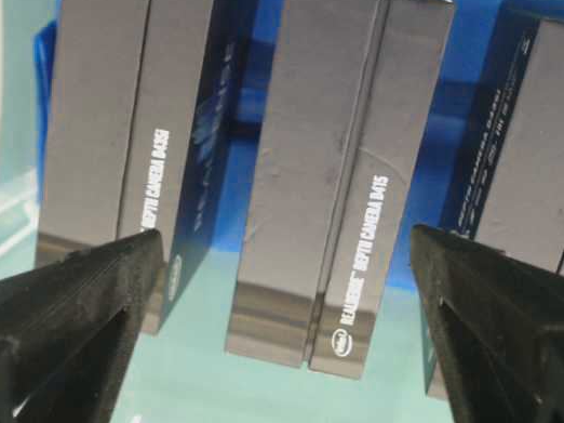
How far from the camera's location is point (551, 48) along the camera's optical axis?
0.737 feet

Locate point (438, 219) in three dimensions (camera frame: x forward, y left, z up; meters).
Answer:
(0.346, -0.077, -0.004)

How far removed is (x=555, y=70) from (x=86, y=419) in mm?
181

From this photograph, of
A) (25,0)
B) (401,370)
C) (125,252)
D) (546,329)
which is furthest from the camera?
(401,370)

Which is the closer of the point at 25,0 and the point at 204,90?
the point at 204,90

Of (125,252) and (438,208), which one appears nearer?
(125,252)

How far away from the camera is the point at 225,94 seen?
0.296 meters

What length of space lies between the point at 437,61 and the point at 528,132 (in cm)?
4.0

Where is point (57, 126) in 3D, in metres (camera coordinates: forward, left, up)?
(0.254, 0.081, 0.031)

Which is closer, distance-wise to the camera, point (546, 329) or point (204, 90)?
point (546, 329)

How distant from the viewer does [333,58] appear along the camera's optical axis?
0.758ft

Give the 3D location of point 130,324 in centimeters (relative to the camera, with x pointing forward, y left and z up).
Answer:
(14.5, 3.1, -2.3)

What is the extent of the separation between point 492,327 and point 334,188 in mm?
140

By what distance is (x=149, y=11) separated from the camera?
23.6 centimetres

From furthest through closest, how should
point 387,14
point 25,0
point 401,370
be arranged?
1. point 401,370
2. point 25,0
3. point 387,14

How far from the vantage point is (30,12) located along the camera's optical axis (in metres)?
0.304

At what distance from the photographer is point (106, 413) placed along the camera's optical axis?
0.129 m

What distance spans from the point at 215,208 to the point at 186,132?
0.324 feet

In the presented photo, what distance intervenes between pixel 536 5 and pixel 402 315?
170 millimetres

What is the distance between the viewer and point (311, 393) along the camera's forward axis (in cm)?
40.0

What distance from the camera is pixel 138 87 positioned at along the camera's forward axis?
0.245m

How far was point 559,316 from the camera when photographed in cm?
9.5

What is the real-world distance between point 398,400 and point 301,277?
0.170 meters
